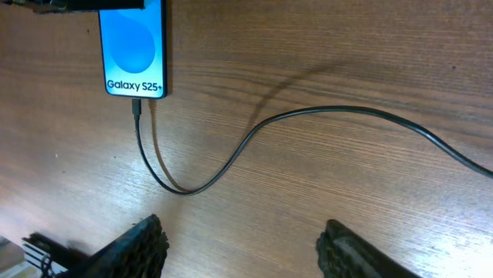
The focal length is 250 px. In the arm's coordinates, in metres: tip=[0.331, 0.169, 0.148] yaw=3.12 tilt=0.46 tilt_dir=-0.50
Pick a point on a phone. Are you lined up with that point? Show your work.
Phone: at (132, 27)
Spot straight below the gripper: (312, 141)
Gap right in the picture: about -0.203 m
Gap up in the picture: about 0.115 m
Picture right, in the arm's axes = (cos(yaw), sin(yaw)) = (cos(3.12), sin(3.12)) = (-1.000, 0.022)
Picture up, in the arm's axes = (-sin(yaw), cos(yaw)) = (-0.022, -1.000)
Move = gap right * picture right + gap up * picture up = -0.203 * (-1.000, 0.022) + 0.115 * (-0.022, -1.000) = (0.200, -0.119) m
Goal = tip + move = (0.331, 0.169) + (0.200, -0.119) = (0.531, 0.050) m
Length of the move = sqrt(0.200^2 + (-0.119)^2) = 0.233 m
Lined up (within 0.02 m)? 0.233 >= 0.02, so no
